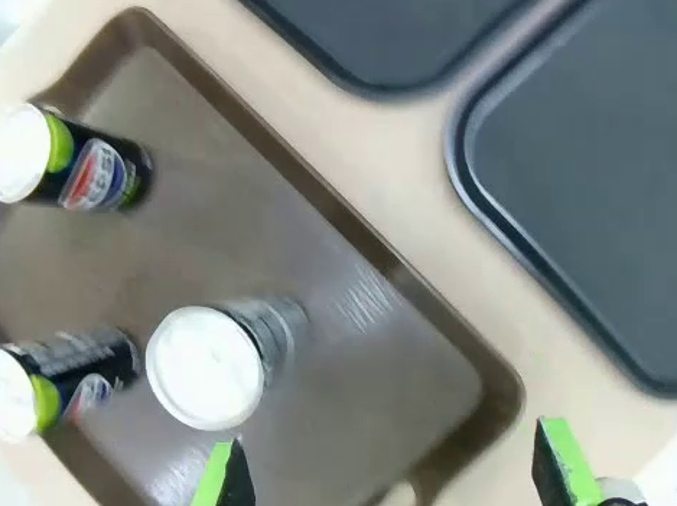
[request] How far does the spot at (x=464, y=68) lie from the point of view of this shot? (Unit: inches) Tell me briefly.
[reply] About 12.2 inches from the camera.
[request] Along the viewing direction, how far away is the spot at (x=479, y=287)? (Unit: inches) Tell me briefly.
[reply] Around 12.3 inches.
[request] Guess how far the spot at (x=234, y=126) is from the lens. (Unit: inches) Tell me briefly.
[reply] Roughly 13.1 inches.
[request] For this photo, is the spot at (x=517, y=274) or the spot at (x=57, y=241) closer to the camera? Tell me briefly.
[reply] The spot at (x=517, y=274) is closest.
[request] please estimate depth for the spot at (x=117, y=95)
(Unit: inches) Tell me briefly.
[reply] Around 13.7 inches.
